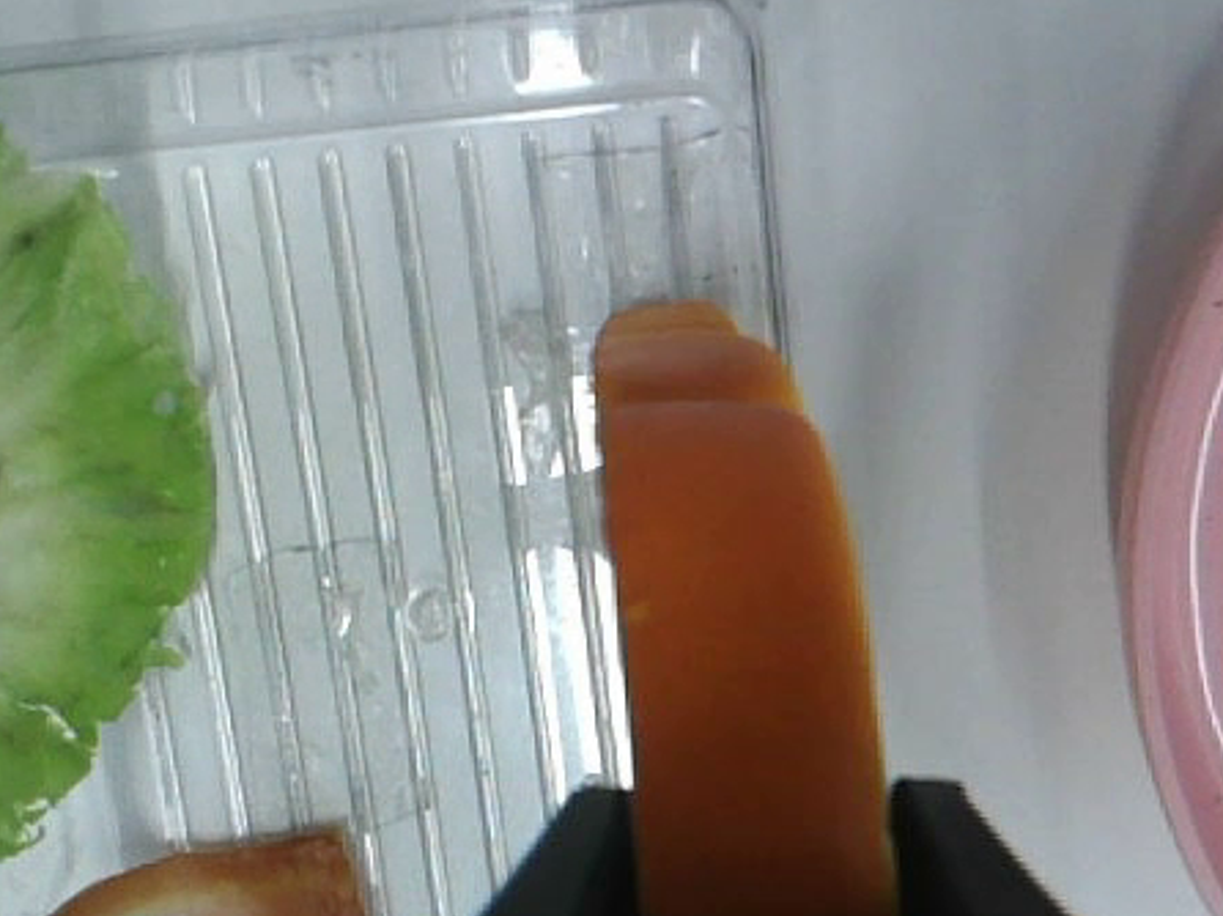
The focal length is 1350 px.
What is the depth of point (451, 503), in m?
0.229
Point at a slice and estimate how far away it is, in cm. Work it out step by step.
Location: (763, 810)
Edges: (636, 788), (882, 766)
Size in the image = √((882 − 636)² + (788 − 766)²) = 247 px
Actual size ≈ 1.7 cm
Depth = focal length × actual size ÷ size in the image = 1350 × 1.7 ÷ 247 = 9.3 cm
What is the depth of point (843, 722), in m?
0.094
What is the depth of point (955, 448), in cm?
22.6
